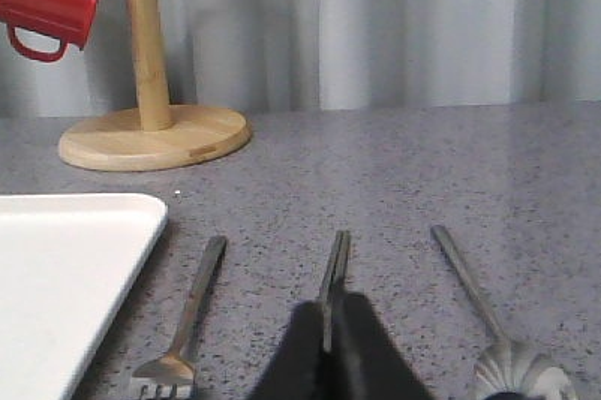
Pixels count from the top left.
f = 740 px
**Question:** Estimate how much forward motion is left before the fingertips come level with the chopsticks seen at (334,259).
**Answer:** 245mm

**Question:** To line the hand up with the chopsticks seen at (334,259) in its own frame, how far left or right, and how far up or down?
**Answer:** right: 4mm and down: 119mm

